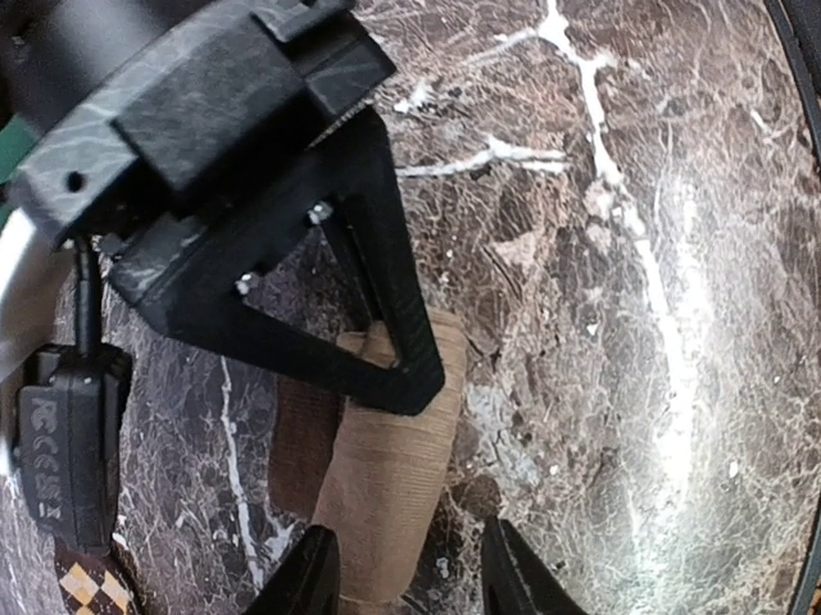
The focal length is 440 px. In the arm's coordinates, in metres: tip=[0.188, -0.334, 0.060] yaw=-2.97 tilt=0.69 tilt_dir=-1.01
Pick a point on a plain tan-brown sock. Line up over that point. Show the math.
Plain tan-brown sock: at (380, 490)
Spot straight below the gripper: (454, 493)
Error right in the picture ~ -0.015 m
Error up in the picture ~ 0.007 m
Picture right, in the arm's axes = (cos(yaw), sin(yaw)) = (cos(-2.97), sin(-2.97)) = (-0.985, -0.171)
Picture up, in the arm's axes = (-sin(yaw), cos(yaw)) = (0.171, -0.985)
Move = error right * picture right + error up * picture up = -0.015 * (-0.985, -0.171) + 0.007 * (0.171, -0.985) = (0.016, -0.004) m
New position = tip + move = (0.188, -0.334) + (0.016, -0.004) = (0.204, -0.338) m
Distance to move = sqrt(0.016**2 + (-0.004)**2) = 0.016 m
Lined up to begin with (within 0.02 m)? 0.016 < 0.02, so yes
